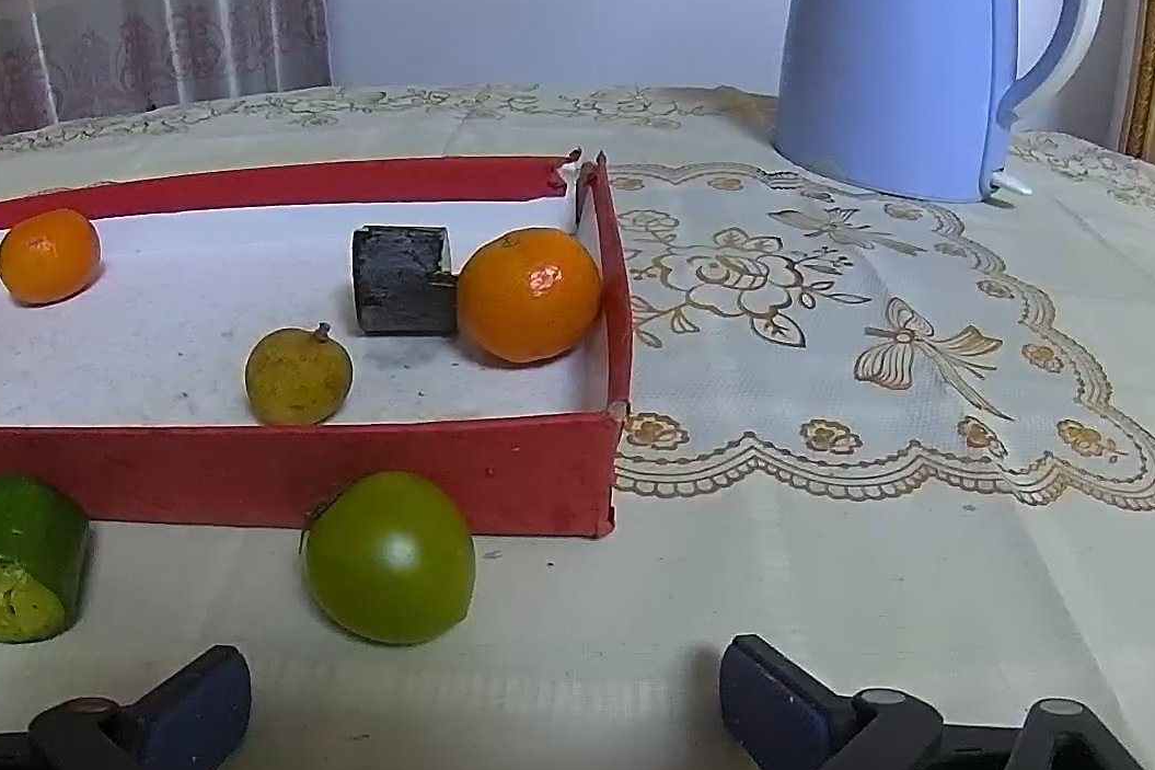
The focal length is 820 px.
depth check: the green fruit at (390, 558) vs the red tray at (164, 462), which is farther
=> red tray
How distant is the red tray at (164, 462) from the green fruit at (390, 558) (centimeters)? Just the number.
=> 7
Hey, how wide's the green fruit at (390, 558) (centimeters)? Just the number.
=> 4
What's the distance from my viewpoint to the blue kettle at (920, 18) (centimeters)? Just the number.
=> 36
